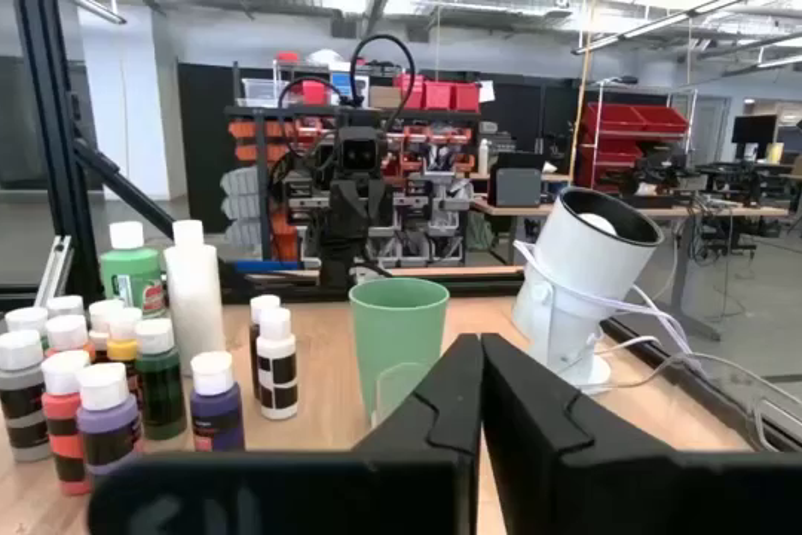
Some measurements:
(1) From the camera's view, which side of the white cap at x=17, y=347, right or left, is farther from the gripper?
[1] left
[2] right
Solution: [1] left
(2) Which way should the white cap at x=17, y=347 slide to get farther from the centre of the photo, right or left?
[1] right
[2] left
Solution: [2] left
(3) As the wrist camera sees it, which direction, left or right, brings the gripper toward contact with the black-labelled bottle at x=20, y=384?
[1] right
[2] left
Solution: [2] left
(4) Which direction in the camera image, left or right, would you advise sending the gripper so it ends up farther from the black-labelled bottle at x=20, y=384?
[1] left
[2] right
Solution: [2] right
